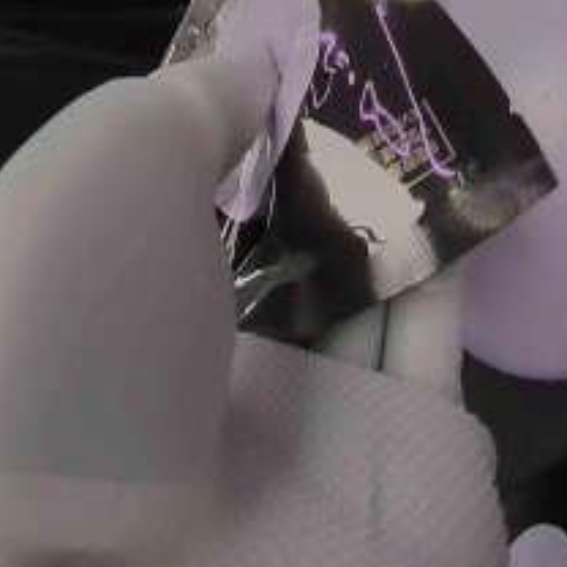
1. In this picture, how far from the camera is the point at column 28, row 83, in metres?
Approximately 0.92 m.
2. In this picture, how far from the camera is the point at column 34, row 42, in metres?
Approximately 1.03 m.
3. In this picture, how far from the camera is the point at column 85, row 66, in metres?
Approximately 0.99 m.
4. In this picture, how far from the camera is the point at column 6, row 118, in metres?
Approximately 0.84 m.
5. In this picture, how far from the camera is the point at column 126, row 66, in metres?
Approximately 1.00 m.
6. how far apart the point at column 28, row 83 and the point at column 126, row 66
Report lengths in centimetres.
Approximately 35 cm.
